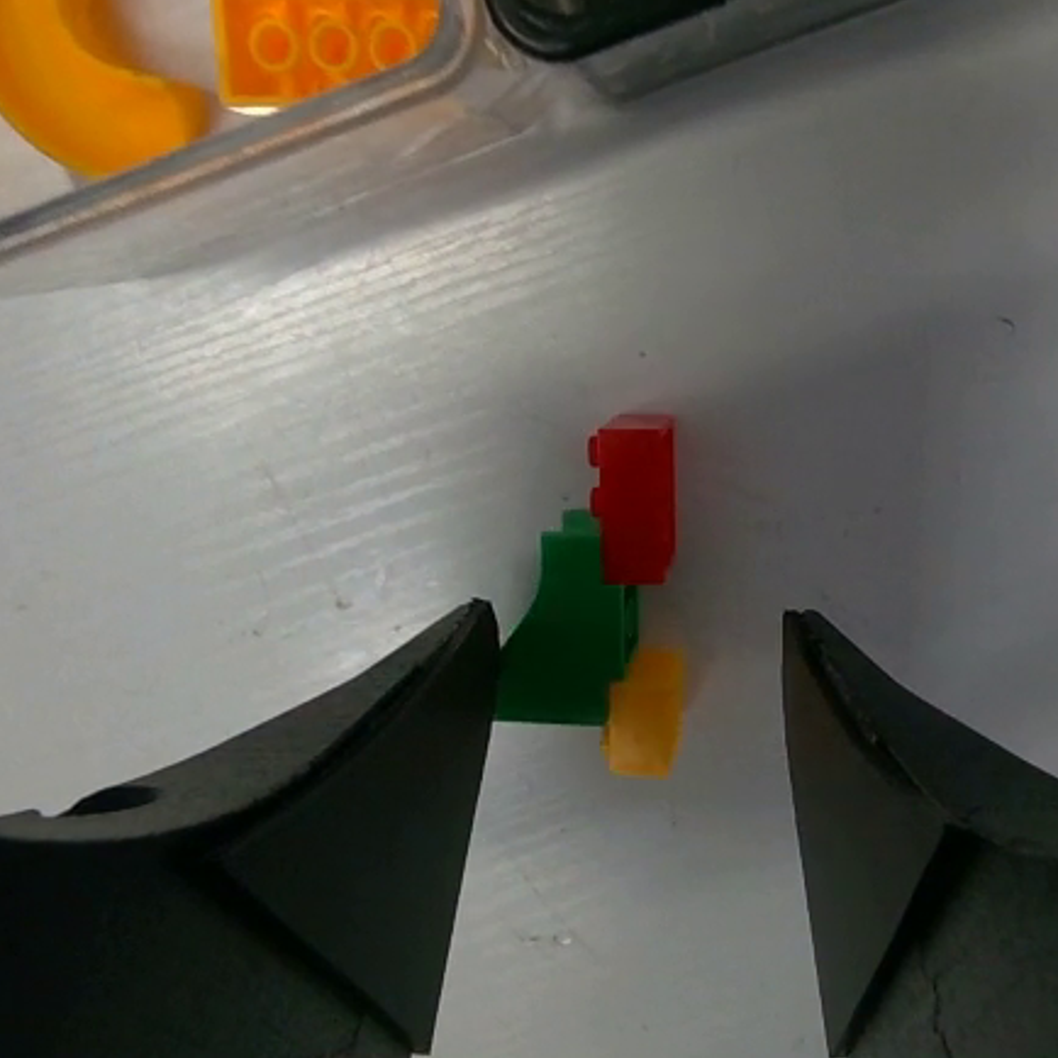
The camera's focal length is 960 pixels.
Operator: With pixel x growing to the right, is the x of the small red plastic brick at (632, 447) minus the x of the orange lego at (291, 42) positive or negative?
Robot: positive
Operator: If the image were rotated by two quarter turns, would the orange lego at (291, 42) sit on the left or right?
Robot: right
